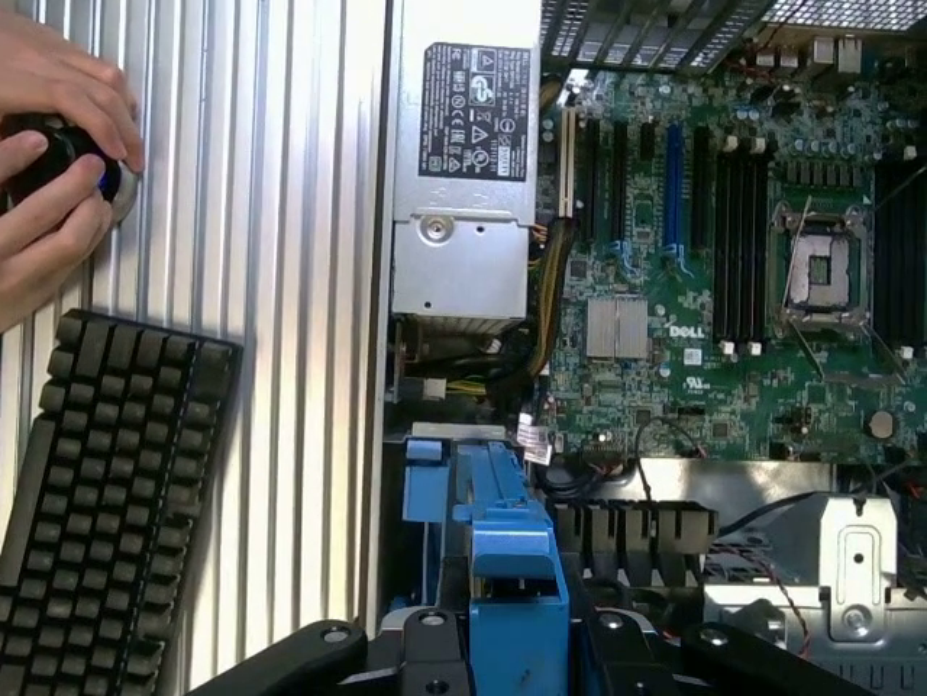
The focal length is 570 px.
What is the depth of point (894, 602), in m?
0.333
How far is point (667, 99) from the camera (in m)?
0.413
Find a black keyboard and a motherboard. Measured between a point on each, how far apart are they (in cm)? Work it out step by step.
Black keyboard: pixel (123, 448), depth ≈ 38.0 cm
Motherboard: pixel (745, 290), depth ≈ 40.9 cm
Gap in the image plane ≈ 44.5 cm
Depth gap = 40.9 - 38.0 = 2.9 cm
Distance = √(gap in the image plane² + depth gap²) = √(44.5² + 2.9²) = 44.6 cm
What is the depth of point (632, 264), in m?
0.409
